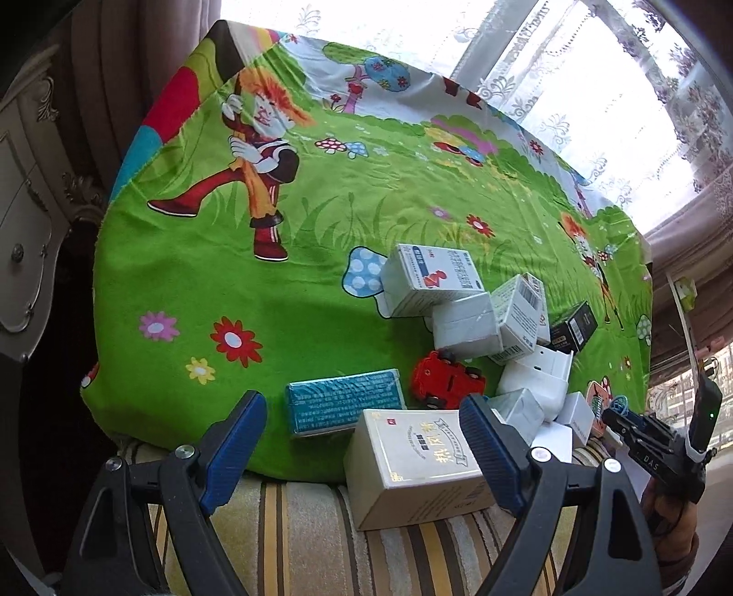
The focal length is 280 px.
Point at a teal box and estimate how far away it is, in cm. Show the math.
Pixel: (343, 408)
Opposite edges: (342, 376), (350, 429)
Span in the image = √((350 − 342)² + (429 − 376)²) = 54 px
True span ≈ 3.1 cm
Distance = focal length × true span / span in the image = 280 × 3.1 / 54 = 16.1 cm
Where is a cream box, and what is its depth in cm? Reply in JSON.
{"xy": [412, 463], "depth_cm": 11.6}
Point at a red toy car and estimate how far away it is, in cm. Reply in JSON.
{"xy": [444, 378], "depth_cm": 17.6}
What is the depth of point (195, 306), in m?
0.150
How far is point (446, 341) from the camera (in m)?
0.182
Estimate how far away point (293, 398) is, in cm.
14.4
